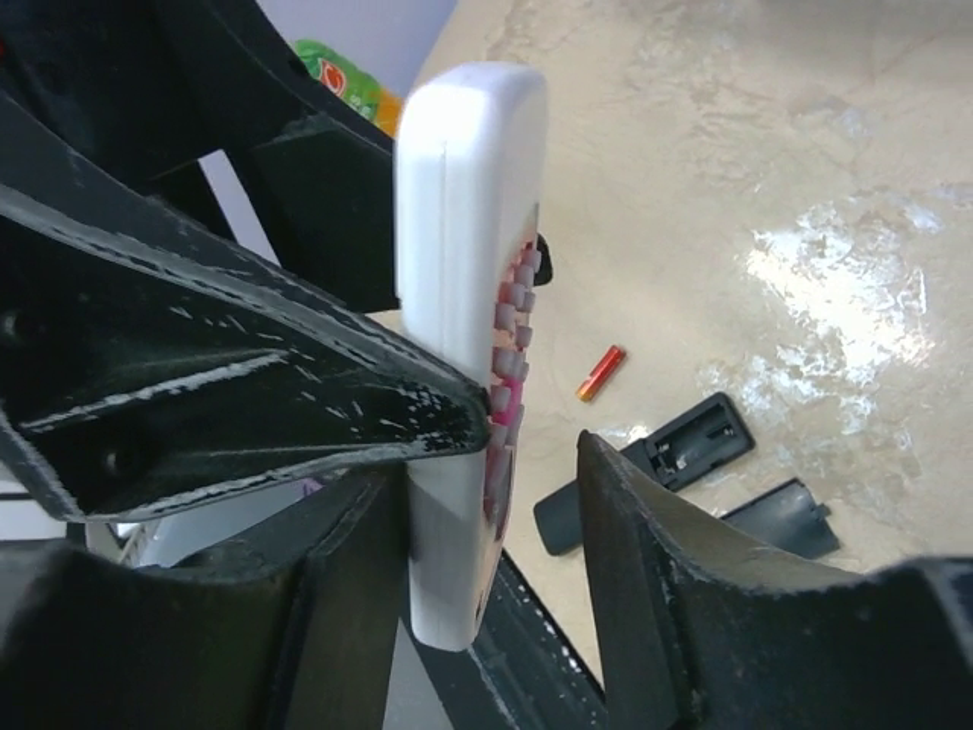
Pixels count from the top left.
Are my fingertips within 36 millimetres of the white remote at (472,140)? No
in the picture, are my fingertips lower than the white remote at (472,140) Yes
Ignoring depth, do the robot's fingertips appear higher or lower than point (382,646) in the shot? Higher
